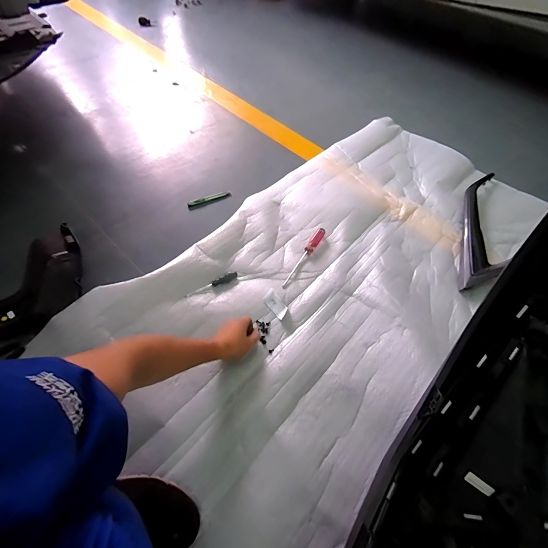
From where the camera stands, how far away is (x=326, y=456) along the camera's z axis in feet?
1.96

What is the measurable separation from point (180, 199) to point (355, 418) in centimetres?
76.1

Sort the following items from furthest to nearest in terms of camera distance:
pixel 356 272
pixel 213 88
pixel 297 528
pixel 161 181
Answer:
1. pixel 213 88
2. pixel 161 181
3. pixel 356 272
4. pixel 297 528

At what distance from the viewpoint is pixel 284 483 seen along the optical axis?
0.57 metres

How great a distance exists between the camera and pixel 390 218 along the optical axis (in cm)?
97.3

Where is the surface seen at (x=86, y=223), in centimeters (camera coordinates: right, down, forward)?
(-52.3, -14.2, 83.9)

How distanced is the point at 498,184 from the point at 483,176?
0.327 feet

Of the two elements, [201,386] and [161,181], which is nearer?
[201,386]

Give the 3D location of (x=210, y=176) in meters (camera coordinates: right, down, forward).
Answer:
(-0.213, -0.328, 1.007)

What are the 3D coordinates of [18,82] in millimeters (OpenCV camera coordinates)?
(-1059, -791, 1245)

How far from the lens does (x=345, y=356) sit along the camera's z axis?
27.79 inches

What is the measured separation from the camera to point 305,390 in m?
0.66

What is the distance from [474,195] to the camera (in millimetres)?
1068

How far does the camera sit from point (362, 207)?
0.98 metres

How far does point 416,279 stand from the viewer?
2.772 feet

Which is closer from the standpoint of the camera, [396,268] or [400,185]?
[396,268]

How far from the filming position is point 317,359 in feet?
2.27

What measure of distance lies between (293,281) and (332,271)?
0.12 m

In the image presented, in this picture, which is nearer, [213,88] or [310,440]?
[310,440]

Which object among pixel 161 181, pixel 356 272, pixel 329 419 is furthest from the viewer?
pixel 161 181

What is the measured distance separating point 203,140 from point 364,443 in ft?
3.58

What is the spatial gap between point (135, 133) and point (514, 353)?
4.187 feet

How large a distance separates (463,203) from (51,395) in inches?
47.63
